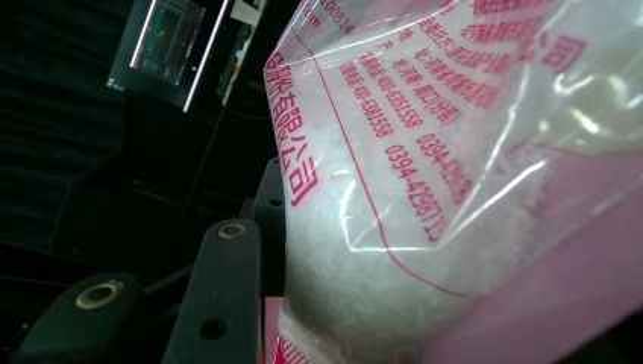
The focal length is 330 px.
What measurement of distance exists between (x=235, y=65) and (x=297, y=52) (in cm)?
115.9

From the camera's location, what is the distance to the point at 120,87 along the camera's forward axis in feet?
4.508

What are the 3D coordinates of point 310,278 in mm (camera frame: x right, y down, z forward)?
(-3, 23, 77)

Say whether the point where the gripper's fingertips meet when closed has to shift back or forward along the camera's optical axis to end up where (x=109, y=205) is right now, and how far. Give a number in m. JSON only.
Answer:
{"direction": "forward", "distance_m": 1.226}

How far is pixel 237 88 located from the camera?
3.595 feet

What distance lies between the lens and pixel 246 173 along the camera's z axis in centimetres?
180.0

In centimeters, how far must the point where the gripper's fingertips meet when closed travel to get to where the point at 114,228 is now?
153.3

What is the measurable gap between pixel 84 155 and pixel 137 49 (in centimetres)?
67.6

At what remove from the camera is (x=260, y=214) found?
8.7 cm

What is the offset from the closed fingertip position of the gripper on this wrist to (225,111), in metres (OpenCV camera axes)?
(-0.332, -0.239, 0.992)

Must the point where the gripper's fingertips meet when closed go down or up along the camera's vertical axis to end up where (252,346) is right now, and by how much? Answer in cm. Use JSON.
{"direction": "down", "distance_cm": 2.3}

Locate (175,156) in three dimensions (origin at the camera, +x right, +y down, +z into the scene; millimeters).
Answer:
(-700, -121, 1574)

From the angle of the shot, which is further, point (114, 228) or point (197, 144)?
point (197, 144)

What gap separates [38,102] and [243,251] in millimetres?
2013

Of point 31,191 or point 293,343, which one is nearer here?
point 293,343

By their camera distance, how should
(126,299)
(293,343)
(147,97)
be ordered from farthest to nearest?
(147,97)
(293,343)
(126,299)

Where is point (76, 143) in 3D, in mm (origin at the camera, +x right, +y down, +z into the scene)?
(-1218, -194, 1626)

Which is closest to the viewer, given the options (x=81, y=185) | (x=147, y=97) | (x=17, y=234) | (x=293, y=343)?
(x=293, y=343)

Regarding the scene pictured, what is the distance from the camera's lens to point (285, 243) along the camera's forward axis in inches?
3.35

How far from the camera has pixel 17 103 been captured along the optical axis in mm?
1523

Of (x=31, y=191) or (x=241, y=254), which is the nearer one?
(x=241, y=254)

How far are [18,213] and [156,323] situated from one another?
7.215 feet

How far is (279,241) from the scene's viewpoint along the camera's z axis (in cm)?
8.7

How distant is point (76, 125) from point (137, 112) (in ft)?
1.311

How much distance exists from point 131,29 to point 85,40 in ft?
1.236

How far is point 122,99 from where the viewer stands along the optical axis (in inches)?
63.40

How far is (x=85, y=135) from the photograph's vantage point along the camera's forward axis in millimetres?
1627
